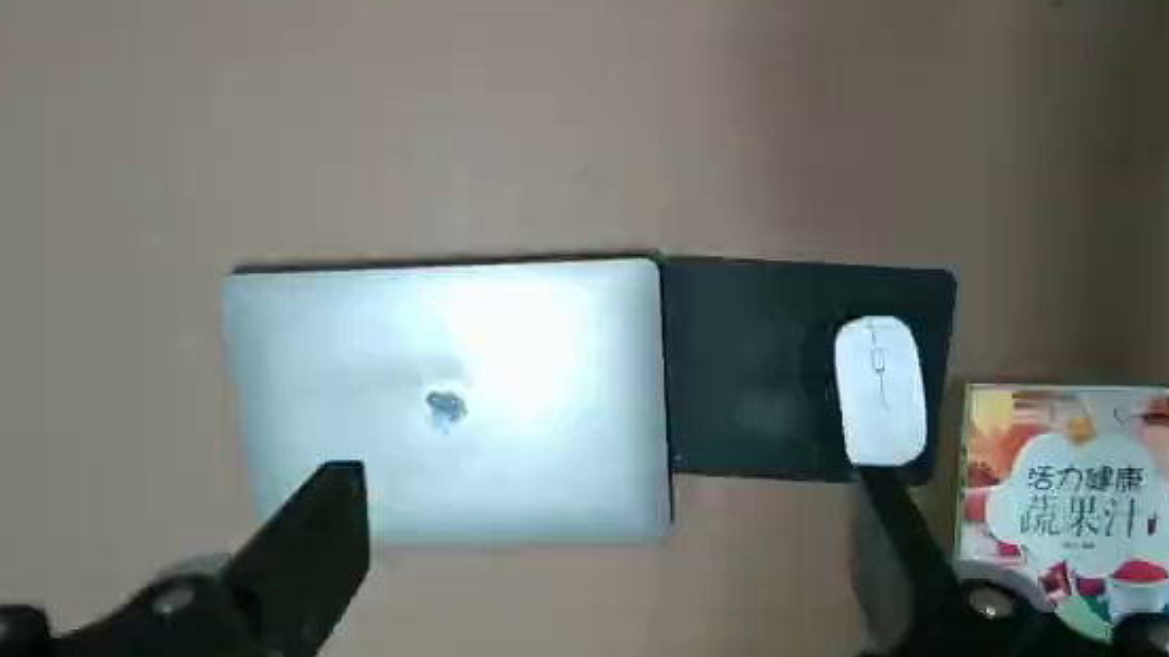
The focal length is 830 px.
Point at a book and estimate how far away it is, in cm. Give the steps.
Location: (1085, 505)
Edge pixels: (1075, 611), (1092, 385)
Apparent size = √((1092 - 1075)² + (611 - 385)²) = 227 px
Real size ≈ 17.0 cm
Depth = focal length · real size / apparent size = 830 · 17.0 / 227 = 62.2 cm
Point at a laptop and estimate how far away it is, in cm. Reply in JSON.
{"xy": [446, 401], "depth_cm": 57.9}
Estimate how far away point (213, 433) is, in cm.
59.9
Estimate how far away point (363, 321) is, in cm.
57.1
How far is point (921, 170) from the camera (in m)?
0.562
